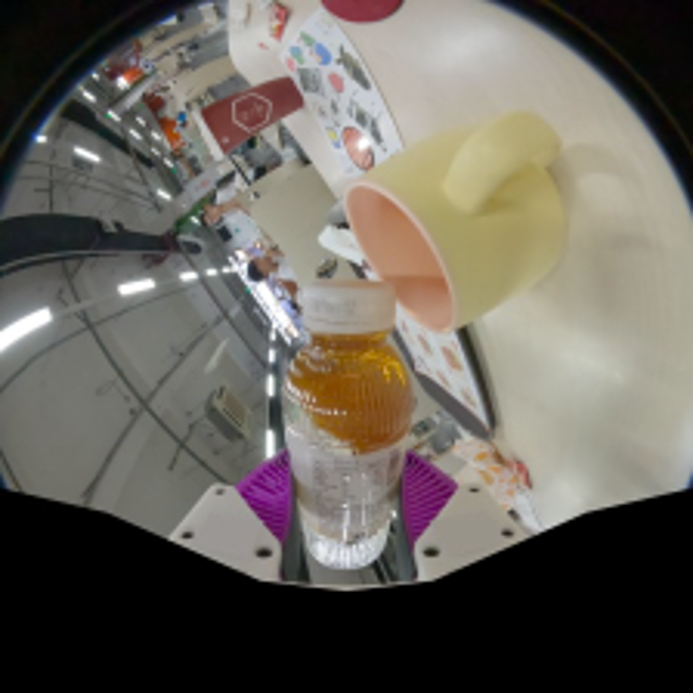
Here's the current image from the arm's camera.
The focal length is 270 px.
Question: Which object lies further away from the lens, pixel (462, 227) or pixel (174, 323)?
Answer: Pixel (174, 323).

Question: distance from camera to pixel (357, 131)? Report lengths in cm.
Answer: It's 20.2 cm away.

Question: Tell me the distance from the viewpoint to pixel (215, 332). Report lengths in cm.
Answer: It's roughly 690.9 cm from the lens.

Question: Of pixel (552, 484) and pixel (264, 533), which sits deeper in the scene?
Answer: Pixel (552, 484) is the farther one.

Question: Depth to pixel (539, 249), please. Report lengths in cm.
Answer: Pixel (539, 249) sits about 9.0 cm away.

Question: Distance between pixel (462, 227) and pixel (539, 249) please
Report lengths in cm.
Answer: Straight line: 4.9 cm.

